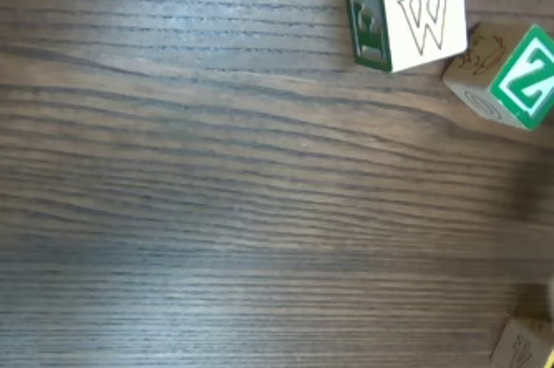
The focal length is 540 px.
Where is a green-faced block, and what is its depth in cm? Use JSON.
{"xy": [511, 75], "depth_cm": 20.1}
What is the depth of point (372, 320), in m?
0.26
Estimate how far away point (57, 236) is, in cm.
20.5
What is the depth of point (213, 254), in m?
0.23
